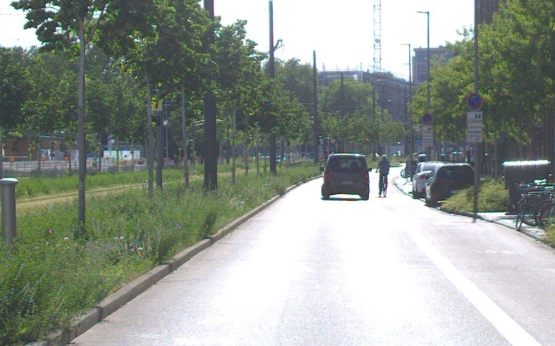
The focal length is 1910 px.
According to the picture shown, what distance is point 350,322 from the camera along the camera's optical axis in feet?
60.4

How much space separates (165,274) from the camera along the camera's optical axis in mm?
23277

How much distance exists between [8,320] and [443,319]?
5627 mm

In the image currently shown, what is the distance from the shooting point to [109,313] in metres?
17.6

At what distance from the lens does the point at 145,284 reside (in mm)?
21423

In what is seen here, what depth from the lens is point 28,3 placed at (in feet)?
87.6

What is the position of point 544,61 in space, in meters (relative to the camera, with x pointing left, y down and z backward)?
(-7.92, -3.30, -56.50)

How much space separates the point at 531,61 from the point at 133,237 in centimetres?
3224

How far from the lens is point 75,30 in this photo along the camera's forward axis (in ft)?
87.5

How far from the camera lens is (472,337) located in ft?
55.6

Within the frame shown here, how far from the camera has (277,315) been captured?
19.0 metres

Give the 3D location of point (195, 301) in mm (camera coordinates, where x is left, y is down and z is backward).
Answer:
(877, 1360, -20400)

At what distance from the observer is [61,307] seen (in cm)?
1538

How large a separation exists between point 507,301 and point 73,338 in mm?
7992

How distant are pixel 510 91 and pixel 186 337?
49.8 metres

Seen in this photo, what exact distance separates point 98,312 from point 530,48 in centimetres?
4205

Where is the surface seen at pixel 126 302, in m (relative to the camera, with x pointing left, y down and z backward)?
(1.49, 1.28, -19.02)
